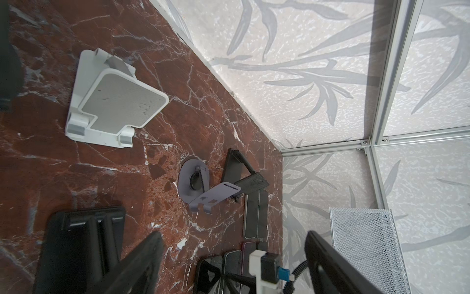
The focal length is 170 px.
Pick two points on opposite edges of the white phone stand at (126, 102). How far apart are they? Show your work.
Physical span: about 10.3 cm
Opposite edges: (72, 91), (160, 110)
Span in pixels = sqrt((160 - 72)^2 + (110 - 91)^2) = 90 px
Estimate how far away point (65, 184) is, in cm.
18.1
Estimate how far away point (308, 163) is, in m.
0.823
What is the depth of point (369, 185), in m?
0.661
